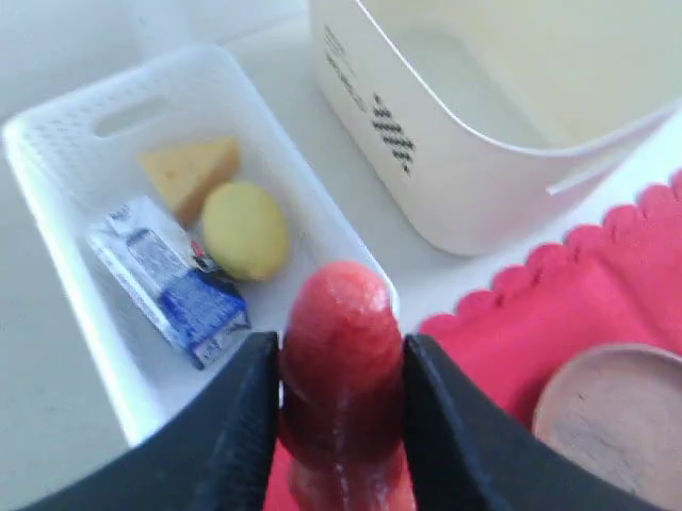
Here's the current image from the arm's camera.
The depth of the spot at (144, 71) is thirty-three centimetres.
A straight line from the spot at (402, 138) to the spot at (454, 63) would be eighteen centimetres long.
The spot at (402, 138) has a depth from the camera of thirty-three centimetres.
From the camera, the spot at (55, 333) is more distant than the spot at (339, 428) by twenty-four centimetres.
The estimated distance from the spot at (339, 428) to the spot at (55, 333) is thirty-one centimetres.
From the viewpoint of this photo, the spot at (454, 63) is forty-seven centimetres away.
